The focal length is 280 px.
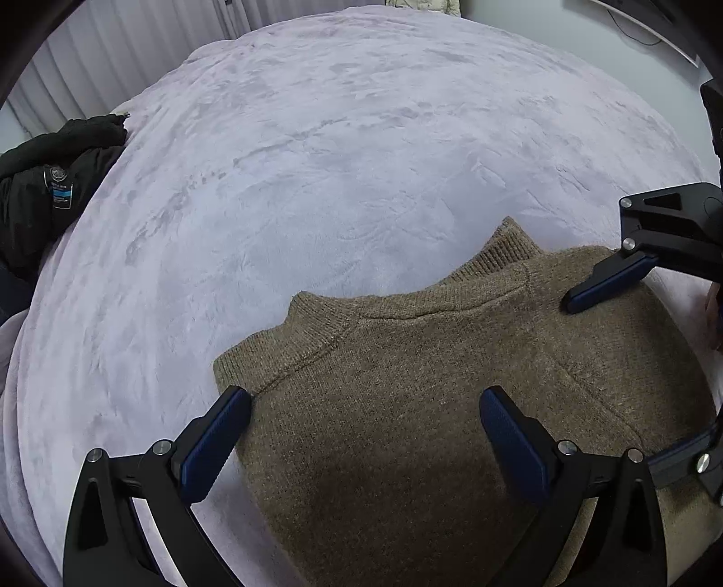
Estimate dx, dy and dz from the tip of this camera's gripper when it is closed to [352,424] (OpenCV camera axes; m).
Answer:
(-0.004, 0.009, -0.032)

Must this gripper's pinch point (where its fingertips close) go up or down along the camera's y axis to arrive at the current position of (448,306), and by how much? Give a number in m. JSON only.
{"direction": "up", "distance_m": 0.035}

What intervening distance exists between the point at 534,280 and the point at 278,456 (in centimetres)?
13.3

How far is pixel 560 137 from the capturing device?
0.595ft

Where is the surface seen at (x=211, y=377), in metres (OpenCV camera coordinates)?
(-0.080, 0.037, 0.129)

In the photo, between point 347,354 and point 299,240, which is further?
point 299,240

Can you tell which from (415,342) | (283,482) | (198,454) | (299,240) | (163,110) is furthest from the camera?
(163,110)

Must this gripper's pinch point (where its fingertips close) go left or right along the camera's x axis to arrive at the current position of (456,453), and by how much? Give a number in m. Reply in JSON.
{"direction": "right", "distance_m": 0.036}

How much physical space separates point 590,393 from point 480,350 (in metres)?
0.062

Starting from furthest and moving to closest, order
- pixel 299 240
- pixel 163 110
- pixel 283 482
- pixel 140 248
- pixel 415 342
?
pixel 163 110 → pixel 140 248 → pixel 299 240 → pixel 415 342 → pixel 283 482

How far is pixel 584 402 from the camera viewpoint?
0.300 feet

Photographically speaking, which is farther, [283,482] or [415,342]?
[415,342]

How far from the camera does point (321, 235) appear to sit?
0.525 ft

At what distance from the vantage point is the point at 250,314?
142 mm

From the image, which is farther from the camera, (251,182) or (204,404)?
(251,182)

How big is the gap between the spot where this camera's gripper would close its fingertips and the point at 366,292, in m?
0.044

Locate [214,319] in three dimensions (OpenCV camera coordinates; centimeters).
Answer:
(-8.5, 0.6, 14.4)

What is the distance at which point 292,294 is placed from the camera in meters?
0.143

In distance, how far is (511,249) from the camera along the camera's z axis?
0.403 feet

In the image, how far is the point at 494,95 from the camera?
21.6 centimetres

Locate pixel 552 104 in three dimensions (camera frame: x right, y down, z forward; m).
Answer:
(0.230, -0.248, 0.209)

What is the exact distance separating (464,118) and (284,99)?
202mm

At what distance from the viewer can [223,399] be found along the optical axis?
0.093 m

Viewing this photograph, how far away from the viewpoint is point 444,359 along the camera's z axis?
10.8 centimetres

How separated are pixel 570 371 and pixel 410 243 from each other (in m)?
0.106

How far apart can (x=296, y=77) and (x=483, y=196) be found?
1.058 ft

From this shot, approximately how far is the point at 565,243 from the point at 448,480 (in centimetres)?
15.3
